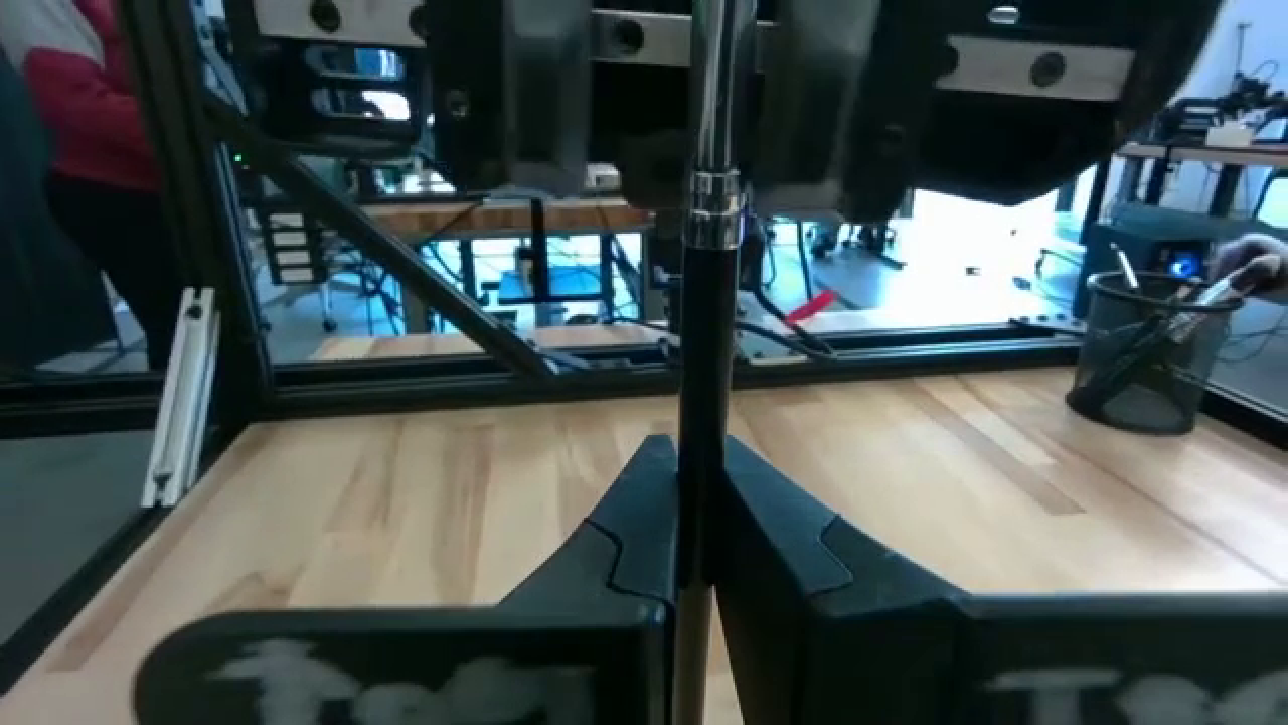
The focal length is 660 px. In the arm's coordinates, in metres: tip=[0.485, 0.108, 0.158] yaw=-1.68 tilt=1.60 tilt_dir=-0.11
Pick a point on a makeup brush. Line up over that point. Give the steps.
Makeup brush: at (703, 262)
Going straight down, the gripper lands: below the image
Error right in the image: about 0.000 m
Error up in the image: about -0.007 m (measured parallel to the ground, though from here the point appears above the landing spot)
Image right, in the arm's axes = (cos(yaw), sin(yaw)) = (cos(-1.68), sin(-1.68)) = (-0.109, -0.994)
Image up, in the arm's axes = (-sin(yaw), cos(yaw)) = (0.994, -0.109)
Move = error right * image right + error up * image up = 0.000 * (-0.109, -0.994) + (-0.007) * (0.994, -0.109) = (-0.007, 0.001) m
New position = tip + move = (0.485, 0.108) + (-0.007, 0.001) = (0.478, 0.109) m
Length of the move = sqrt((-0.007)^2 + 0.001^2) = 0.007 m
Lined up to begin with (within 0.02 m)? 0.007 < 0.02, so yes
